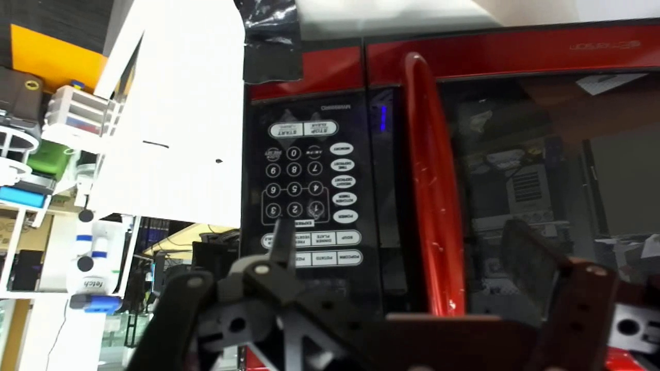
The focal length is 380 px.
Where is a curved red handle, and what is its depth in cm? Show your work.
Position in the image: (431, 157)
Endpoints: (413, 186), (456, 181)
Span in the image = sqrt((456 - 413)**2 + (186 - 181)**2) = 43 px
Physical span ~ 2.7 cm
Depth = focal length * physical span / span in the image = 380 * 2.7 / 43 = 23.9 cm
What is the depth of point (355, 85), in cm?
29.7
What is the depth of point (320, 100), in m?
0.299
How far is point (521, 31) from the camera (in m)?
0.287
